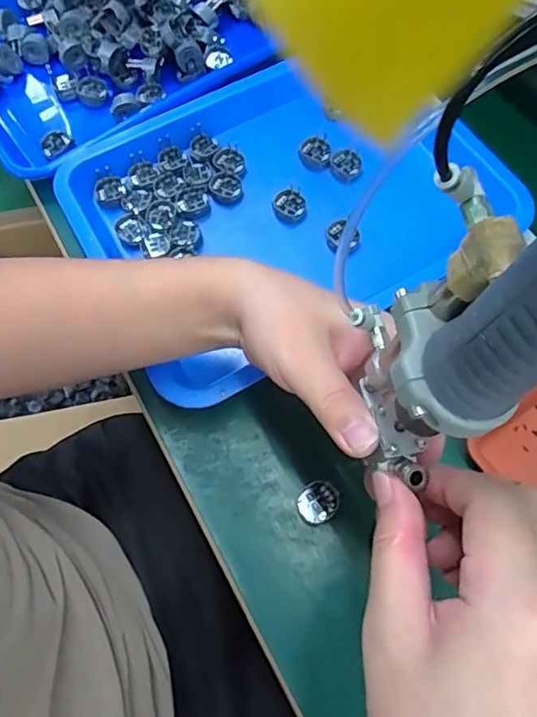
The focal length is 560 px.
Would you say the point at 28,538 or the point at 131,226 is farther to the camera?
the point at 131,226

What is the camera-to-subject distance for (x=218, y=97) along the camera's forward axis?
0.50 meters

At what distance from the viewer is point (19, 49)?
55.1cm

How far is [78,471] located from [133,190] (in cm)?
26.3

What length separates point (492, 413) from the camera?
0.18 metres

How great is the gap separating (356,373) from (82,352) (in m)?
0.18

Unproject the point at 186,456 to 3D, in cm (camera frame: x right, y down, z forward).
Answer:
(-5.8, 6.9, 40.3)

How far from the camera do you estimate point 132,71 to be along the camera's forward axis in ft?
1.74

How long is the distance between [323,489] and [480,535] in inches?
7.41

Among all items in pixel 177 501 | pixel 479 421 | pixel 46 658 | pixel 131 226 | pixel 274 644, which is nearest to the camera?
pixel 479 421

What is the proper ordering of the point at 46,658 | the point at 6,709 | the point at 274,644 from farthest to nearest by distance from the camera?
the point at 274,644 > the point at 46,658 > the point at 6,709

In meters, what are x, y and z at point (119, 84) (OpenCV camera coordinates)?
(-0.146, -0.268, 0.536)

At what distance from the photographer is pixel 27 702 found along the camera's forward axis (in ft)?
0.97

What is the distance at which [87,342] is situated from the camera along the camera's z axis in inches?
13.73

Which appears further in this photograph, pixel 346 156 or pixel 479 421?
pixel 346 156

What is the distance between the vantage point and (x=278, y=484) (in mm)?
392

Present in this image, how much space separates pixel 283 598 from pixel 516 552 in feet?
0.69

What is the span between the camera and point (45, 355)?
1.162 feet

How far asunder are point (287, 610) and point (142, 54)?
0.50m

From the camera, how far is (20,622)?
303 mm

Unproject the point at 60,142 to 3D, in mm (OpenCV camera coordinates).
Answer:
(-191, -199, 507)

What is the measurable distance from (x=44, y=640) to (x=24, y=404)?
2.909 feet

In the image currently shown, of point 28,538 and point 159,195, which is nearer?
point 28,538
